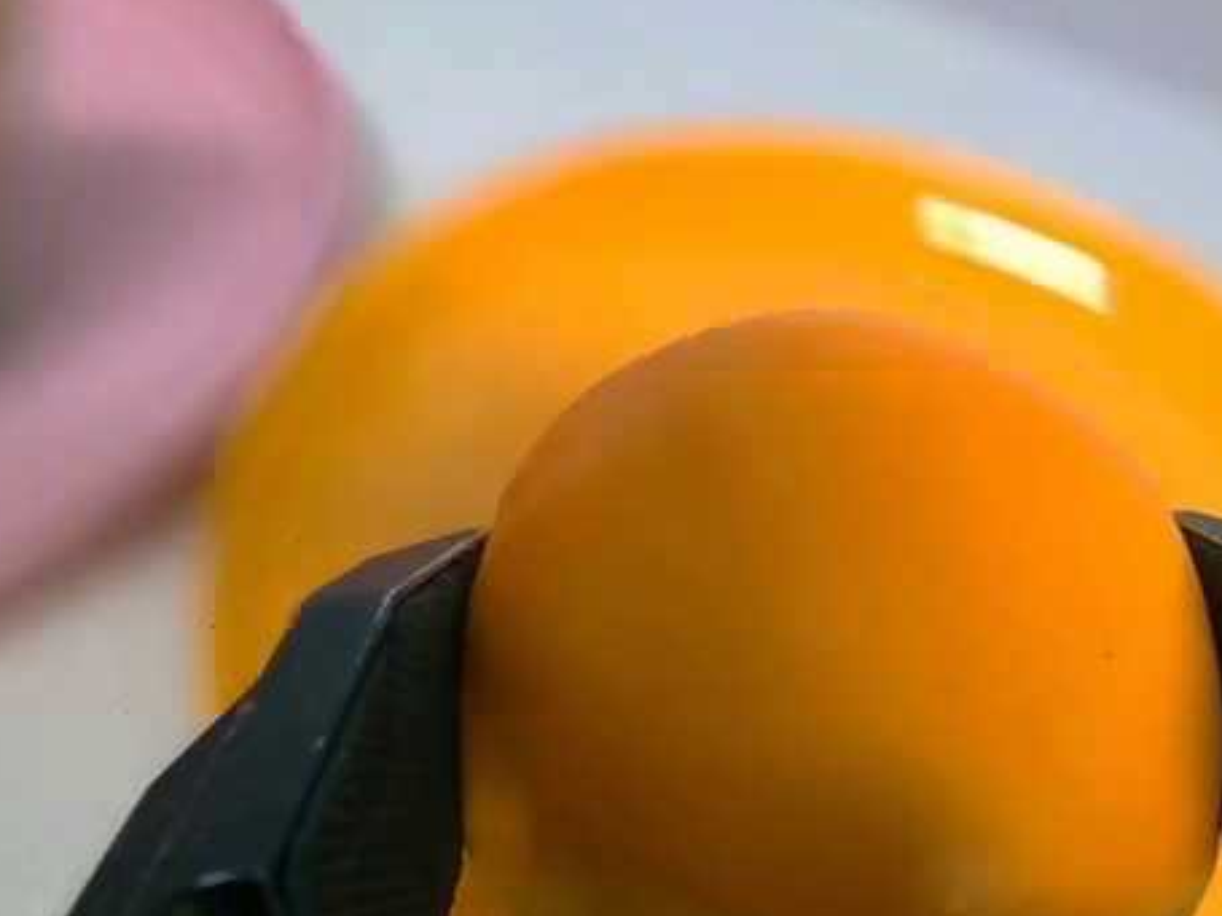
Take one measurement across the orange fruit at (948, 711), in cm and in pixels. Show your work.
Physical span: about 5.9 cm
Edge pixels: (465, 711), (1220, 711)
Apparent span = 1220 - 465 = 755 px
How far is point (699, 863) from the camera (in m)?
0.07
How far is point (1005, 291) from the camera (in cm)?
22.0
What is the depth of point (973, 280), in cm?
22.0
